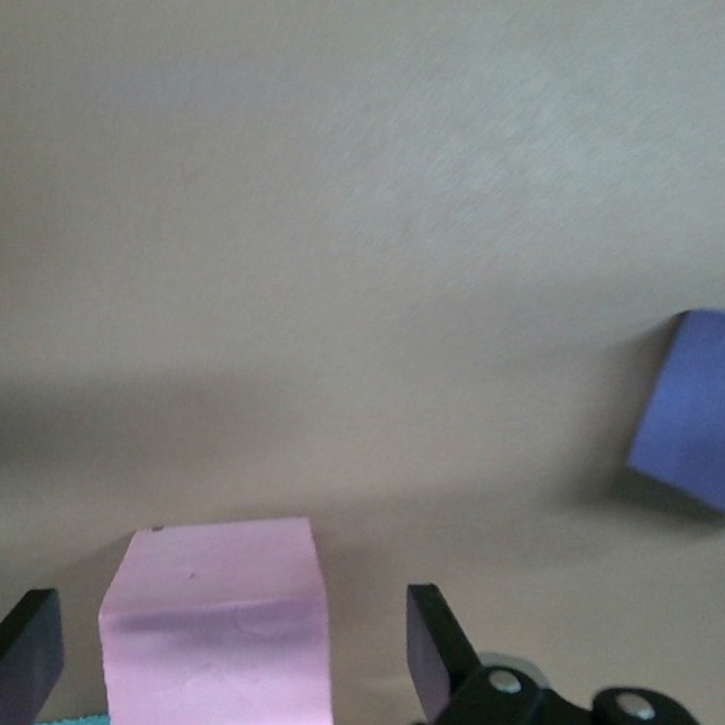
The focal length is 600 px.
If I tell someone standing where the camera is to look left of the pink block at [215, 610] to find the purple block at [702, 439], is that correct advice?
no
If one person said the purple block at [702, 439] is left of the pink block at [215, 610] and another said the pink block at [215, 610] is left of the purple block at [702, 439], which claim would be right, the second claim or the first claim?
the second claim
